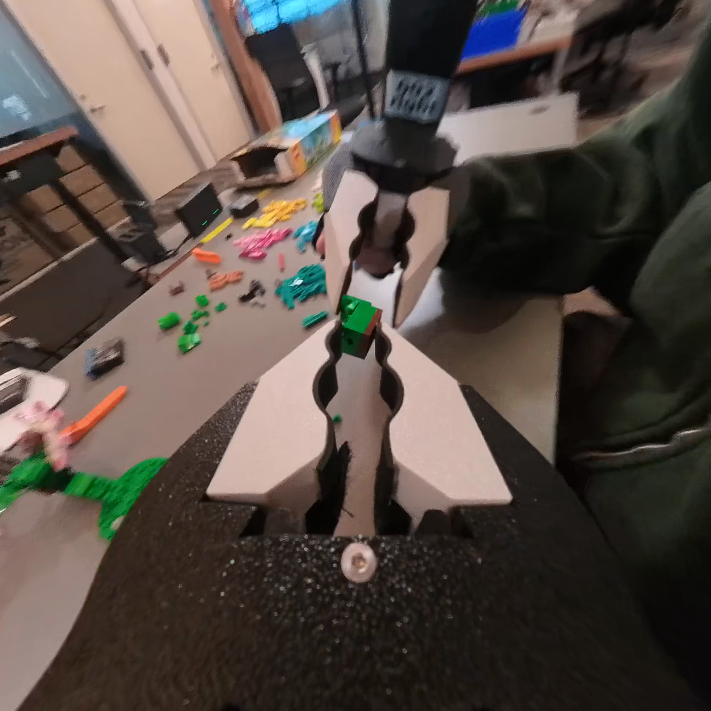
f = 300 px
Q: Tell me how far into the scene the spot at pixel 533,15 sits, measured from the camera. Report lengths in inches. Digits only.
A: 64.1
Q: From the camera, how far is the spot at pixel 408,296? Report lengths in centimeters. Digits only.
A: 16.3
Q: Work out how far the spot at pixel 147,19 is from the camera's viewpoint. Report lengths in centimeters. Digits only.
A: 327.1
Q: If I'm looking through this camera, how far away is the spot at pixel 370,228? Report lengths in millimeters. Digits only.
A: 226
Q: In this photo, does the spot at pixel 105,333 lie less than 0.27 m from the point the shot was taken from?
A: no
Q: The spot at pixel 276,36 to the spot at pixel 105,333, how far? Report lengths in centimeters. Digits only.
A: 289.6
